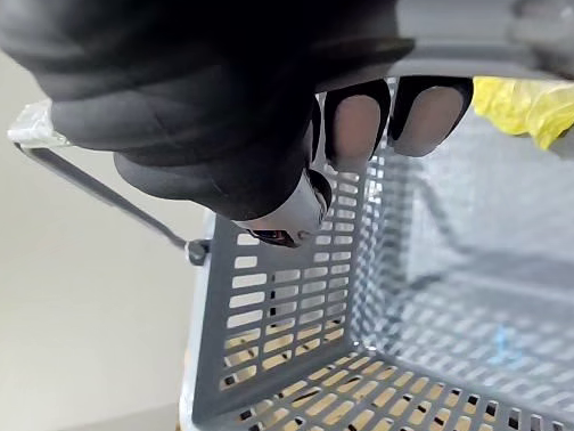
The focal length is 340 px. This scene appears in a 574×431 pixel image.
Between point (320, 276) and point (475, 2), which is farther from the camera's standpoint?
point (320, 276)

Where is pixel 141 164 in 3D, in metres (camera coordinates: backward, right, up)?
(-0.068, -0.028, 0.010)

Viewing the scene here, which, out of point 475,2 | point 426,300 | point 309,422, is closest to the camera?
point 475,2

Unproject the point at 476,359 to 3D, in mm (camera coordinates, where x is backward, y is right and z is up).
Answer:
(-303, 168, -127)

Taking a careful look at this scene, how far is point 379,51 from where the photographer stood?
0.201 ft

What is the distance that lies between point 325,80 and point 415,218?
11.97 inches

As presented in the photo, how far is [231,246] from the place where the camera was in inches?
10.57

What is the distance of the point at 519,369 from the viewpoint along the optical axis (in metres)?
0.280

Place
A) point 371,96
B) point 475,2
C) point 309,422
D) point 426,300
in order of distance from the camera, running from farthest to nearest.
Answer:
point 426,300
point 309,422
point 371,96
point 475,2

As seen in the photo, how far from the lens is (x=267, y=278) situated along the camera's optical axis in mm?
300

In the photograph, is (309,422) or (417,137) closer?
(417,137)

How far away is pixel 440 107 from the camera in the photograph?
8.9cm

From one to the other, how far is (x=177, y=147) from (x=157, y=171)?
0.040 ft

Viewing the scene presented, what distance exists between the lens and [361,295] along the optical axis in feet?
1.208

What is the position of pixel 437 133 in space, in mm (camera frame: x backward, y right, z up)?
(-98, 44, 24)

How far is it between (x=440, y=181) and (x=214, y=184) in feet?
1.018

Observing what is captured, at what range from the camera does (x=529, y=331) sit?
282 mm

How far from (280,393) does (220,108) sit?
11.86 inches

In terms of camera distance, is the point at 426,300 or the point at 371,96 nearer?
the point at 371,96

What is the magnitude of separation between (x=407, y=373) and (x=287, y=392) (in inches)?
4.53

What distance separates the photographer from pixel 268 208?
0.086 m

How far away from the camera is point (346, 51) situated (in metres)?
0.062

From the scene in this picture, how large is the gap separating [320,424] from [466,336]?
15.5cm
